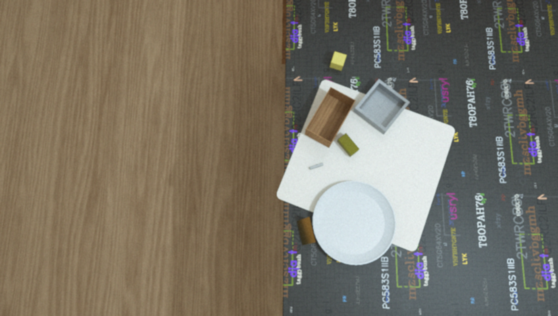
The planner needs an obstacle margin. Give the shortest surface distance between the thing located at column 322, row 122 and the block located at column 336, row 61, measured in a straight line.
approximately 8 centimeters
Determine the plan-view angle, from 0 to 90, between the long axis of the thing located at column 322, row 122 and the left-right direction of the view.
approximately 60 deg
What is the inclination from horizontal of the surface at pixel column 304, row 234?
approximately 60 deg
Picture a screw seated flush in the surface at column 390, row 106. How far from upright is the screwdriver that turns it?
approximately 0 deg
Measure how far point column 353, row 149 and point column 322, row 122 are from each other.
approximately 11 centimeters
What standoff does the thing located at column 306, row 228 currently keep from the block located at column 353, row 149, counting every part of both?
approximately 20 centimeters
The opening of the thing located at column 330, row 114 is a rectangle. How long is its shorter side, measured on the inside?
approximately 7 centimeters
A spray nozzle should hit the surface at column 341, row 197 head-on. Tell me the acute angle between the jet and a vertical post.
approximately 1 deg
